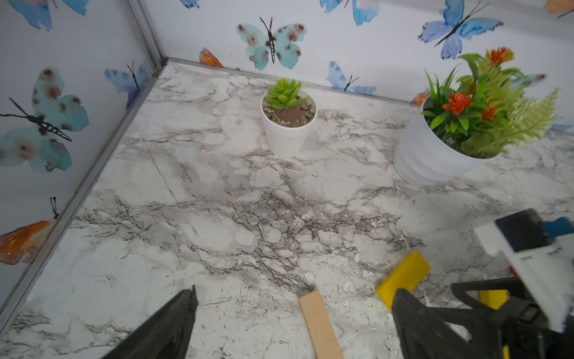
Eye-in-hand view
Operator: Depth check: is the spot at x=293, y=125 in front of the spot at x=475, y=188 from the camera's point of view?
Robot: yes
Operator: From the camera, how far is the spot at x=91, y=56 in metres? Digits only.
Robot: 0.359
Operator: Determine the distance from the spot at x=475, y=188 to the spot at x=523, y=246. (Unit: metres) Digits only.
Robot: 0.287
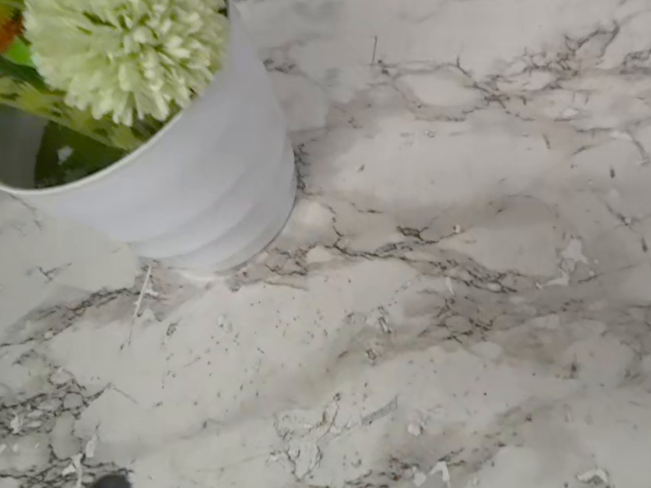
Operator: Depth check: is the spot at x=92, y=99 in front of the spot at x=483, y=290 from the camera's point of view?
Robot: yes
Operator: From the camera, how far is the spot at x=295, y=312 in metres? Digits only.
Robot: 0.301
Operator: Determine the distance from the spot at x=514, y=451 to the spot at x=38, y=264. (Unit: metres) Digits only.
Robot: 0.315
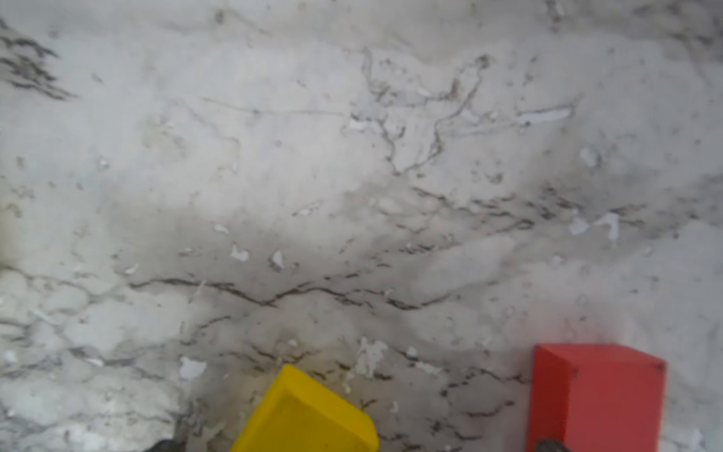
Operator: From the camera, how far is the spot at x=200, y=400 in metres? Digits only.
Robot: 0.093
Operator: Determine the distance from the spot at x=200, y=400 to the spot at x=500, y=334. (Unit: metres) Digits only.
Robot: 0.087
